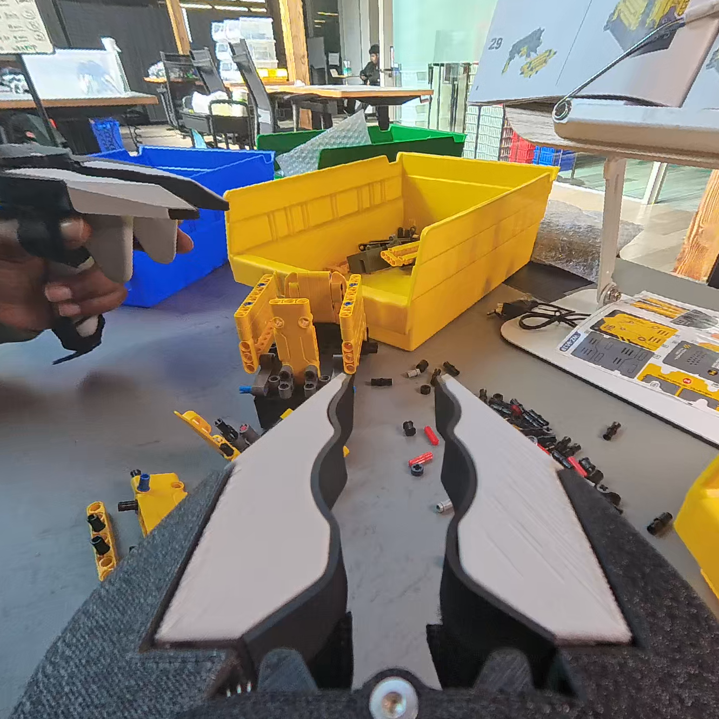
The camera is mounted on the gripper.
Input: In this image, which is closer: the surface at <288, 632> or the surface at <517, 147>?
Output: The surface at <288, 632>.
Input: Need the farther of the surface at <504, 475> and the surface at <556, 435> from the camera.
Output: The surface at <556, 435>.
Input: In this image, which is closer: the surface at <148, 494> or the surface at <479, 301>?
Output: The surface at <148, 494>.
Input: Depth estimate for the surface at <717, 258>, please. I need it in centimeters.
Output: 215.1 cm.
